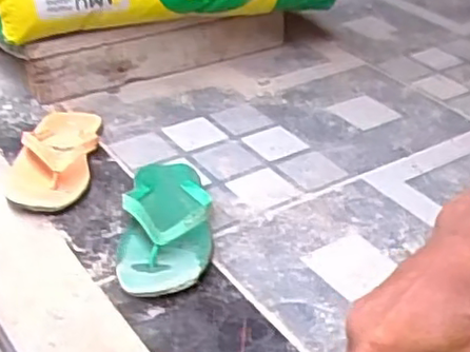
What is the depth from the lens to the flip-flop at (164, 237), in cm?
79.3
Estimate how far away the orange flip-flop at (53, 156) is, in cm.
90.1
